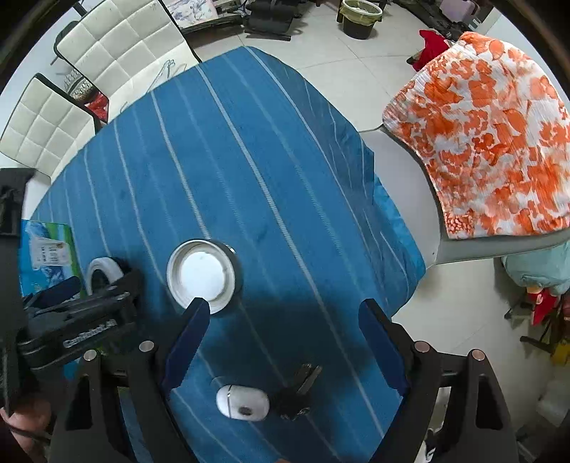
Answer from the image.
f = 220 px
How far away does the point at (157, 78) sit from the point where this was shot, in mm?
511 mm
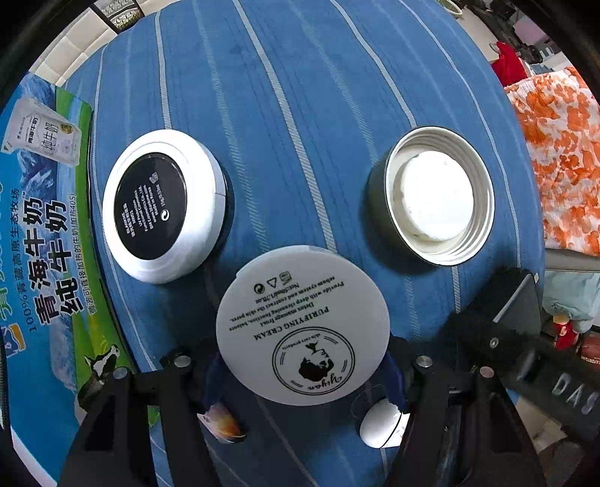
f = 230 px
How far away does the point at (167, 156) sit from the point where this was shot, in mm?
82 mm
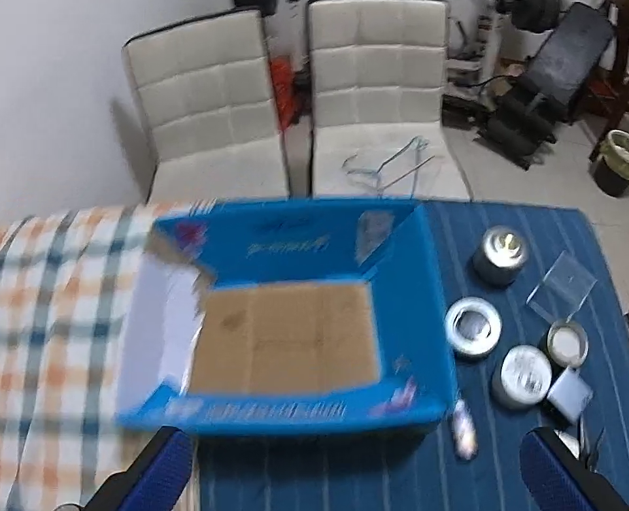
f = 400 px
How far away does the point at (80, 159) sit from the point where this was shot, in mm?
1003 mm
